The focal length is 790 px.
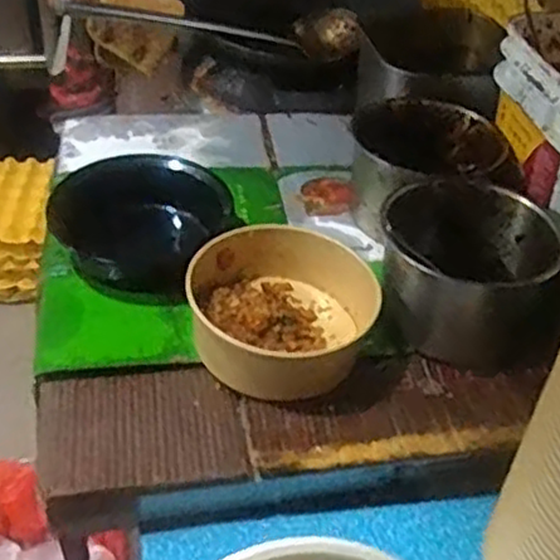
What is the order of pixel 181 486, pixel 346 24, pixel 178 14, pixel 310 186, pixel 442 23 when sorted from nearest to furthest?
pixel 181 486 → pixel 310 186 → pixel 442 23 → pixel 178 14 → pixel 346 24

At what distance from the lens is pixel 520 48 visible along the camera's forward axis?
755mm

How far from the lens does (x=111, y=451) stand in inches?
24.24

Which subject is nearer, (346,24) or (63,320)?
(63,320)

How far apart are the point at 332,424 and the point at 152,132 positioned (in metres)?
0.485

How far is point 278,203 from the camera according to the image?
0.870 m

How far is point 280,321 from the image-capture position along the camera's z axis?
676 millimetres

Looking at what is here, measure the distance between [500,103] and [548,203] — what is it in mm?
126

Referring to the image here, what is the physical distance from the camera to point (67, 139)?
93.5 cm

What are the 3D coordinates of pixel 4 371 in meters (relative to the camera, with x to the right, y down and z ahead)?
(-0.622, 0.206, 1.806)

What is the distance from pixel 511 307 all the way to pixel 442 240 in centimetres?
11.2

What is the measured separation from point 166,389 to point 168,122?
0.439m

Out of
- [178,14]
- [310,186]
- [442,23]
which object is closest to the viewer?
[310,186]

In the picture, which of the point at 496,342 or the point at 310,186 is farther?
the point at 310,186

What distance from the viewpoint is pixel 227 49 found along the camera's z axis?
122.4 cm

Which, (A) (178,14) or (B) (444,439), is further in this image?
(A) (178,14)

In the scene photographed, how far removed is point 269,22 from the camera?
57.87 inches

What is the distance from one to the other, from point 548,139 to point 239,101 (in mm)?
622

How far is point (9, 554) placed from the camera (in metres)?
1.208

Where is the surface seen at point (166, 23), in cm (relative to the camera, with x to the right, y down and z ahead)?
(-17.0, -38.4, 116.2)

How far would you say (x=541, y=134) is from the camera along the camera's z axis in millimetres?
736

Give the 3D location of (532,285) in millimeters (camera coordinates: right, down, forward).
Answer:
(208, 4, 653)

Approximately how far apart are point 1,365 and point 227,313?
1.293m
